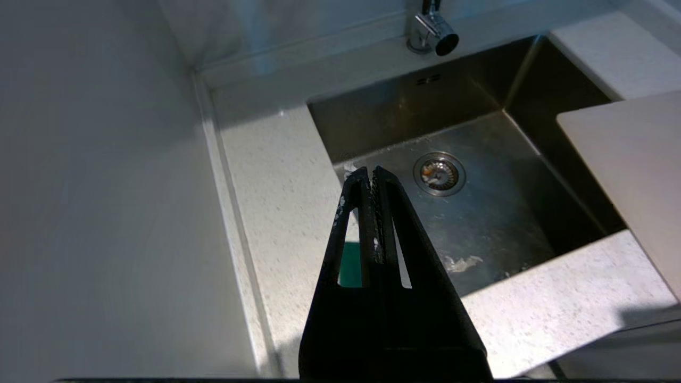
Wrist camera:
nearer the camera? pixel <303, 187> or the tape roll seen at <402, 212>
I don't see the tape roll anywhere in the frame.
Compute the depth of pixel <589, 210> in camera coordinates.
I'd say 27.5 inches.
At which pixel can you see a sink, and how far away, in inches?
<404, 106>, 27.9 inches
